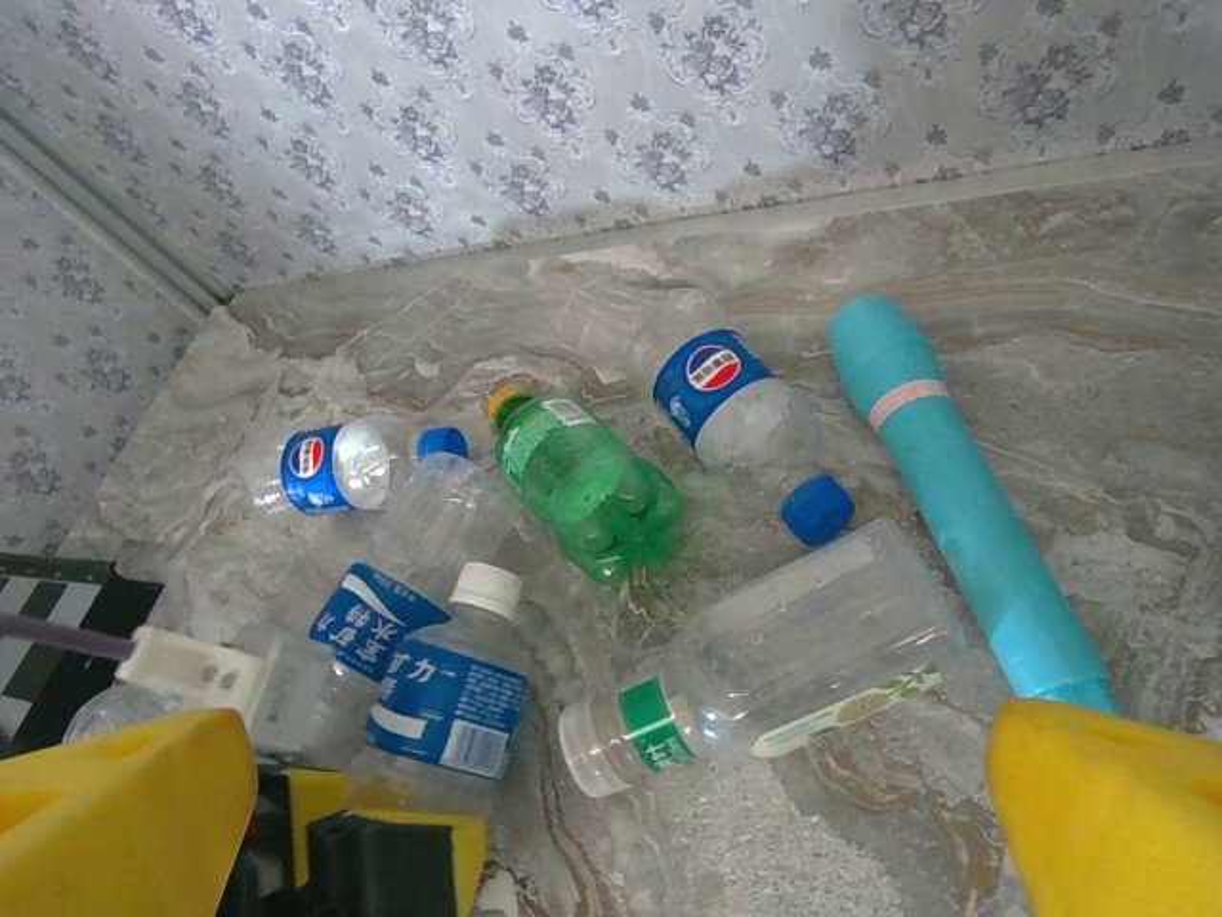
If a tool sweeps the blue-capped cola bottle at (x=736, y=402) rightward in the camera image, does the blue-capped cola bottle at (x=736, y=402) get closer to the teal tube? yes
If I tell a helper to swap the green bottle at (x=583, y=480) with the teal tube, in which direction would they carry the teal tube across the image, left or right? left
